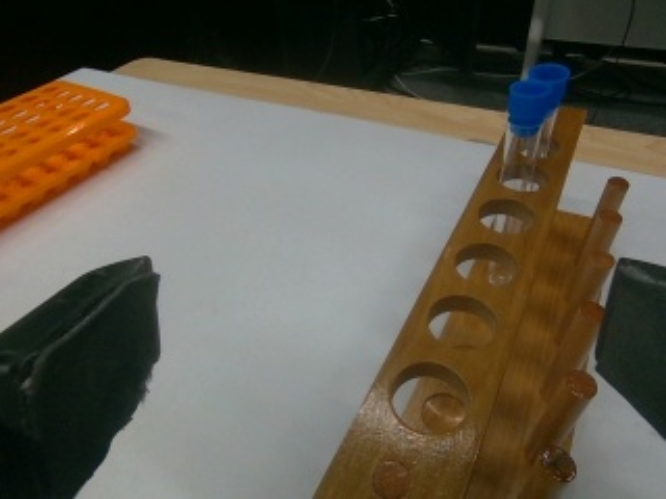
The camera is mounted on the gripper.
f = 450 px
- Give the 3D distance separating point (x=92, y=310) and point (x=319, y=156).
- 34.1 centimetres
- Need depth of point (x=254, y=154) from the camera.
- 40.8 centimetres
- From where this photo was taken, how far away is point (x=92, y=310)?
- 6.7 centimetres
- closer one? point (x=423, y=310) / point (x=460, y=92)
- point (x=423, y=310)
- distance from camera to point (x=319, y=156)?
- 39.5 centimetres
